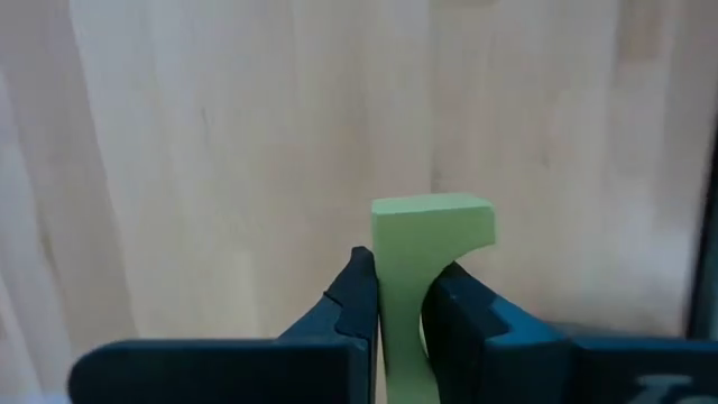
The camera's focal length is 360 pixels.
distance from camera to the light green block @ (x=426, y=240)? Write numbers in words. eight centimetres
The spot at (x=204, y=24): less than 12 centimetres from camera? no
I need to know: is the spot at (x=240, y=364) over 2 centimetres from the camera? yes
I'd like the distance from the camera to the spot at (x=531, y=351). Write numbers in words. five centimetres
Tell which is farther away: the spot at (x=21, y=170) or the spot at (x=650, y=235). the spot at (x=650, y=235)
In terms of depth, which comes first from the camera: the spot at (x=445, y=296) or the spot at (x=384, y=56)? the spot at (x=445, y=296)
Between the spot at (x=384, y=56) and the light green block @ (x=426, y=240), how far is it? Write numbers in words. twenty centimetres
